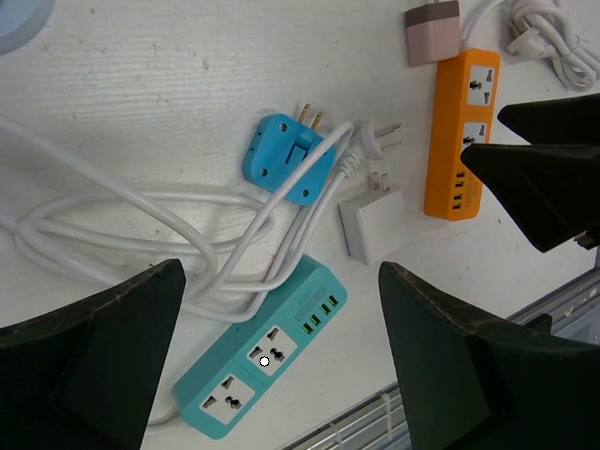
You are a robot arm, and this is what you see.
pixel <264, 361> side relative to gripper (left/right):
left
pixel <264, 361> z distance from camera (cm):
29
